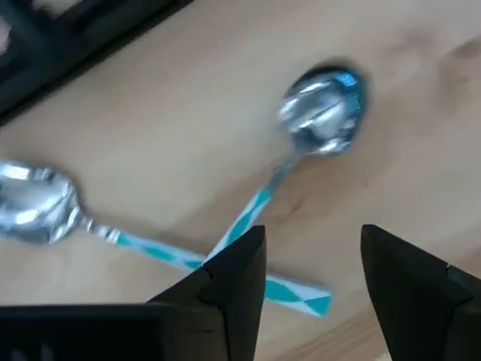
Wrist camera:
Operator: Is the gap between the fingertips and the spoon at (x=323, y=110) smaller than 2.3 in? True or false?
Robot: False
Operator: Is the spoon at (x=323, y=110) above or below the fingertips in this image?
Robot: Above
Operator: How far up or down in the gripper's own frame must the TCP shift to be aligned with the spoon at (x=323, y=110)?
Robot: 1.3 in up
